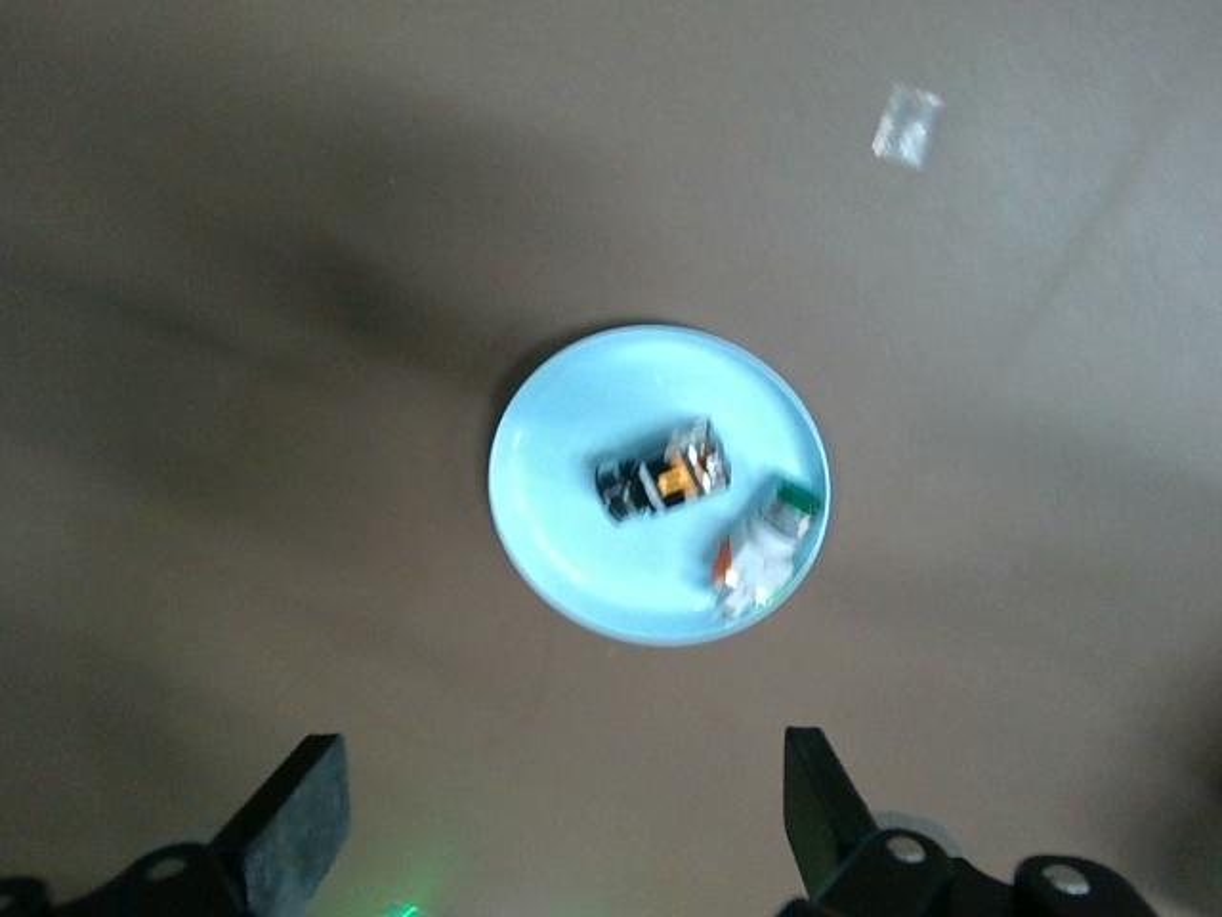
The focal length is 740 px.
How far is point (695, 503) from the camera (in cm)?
41.4
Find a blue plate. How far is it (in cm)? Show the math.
Position in the image: (634, 581)
Edge pixels: (489, 486), (829, 486)
Apparent size = 829 - 489 = 340 px
Physical size ≈ 18.5 cm
Distance = focal length * physical size / apparent size = 740 * 18.5 / 340 = 40.3 cm
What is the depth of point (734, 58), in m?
0.331
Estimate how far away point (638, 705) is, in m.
0.475
